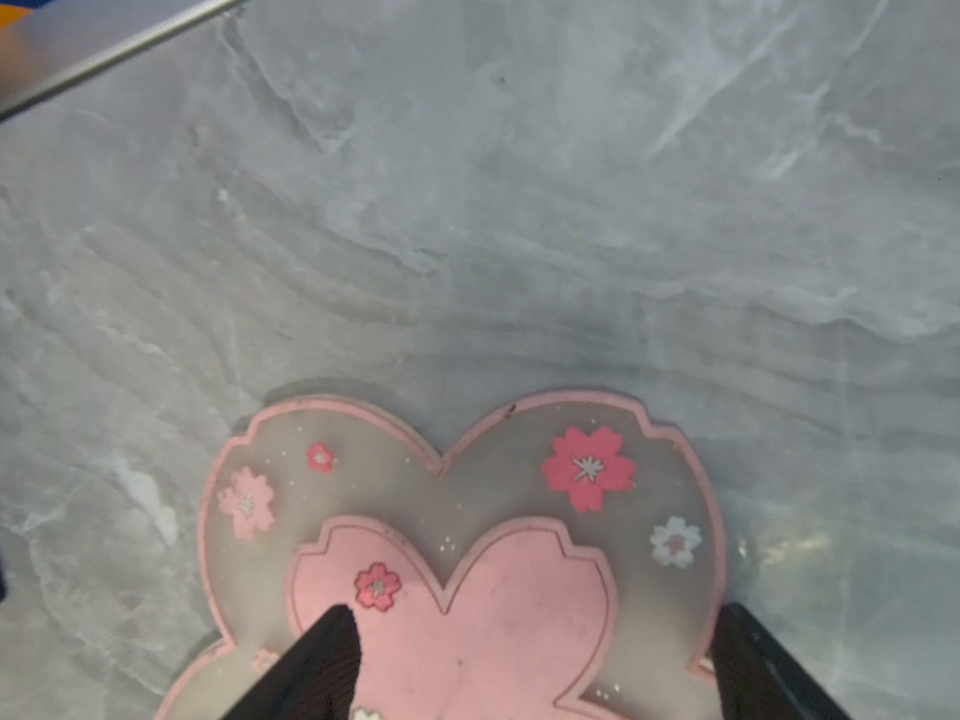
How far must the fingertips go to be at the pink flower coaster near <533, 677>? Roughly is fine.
Close to 2 cm.

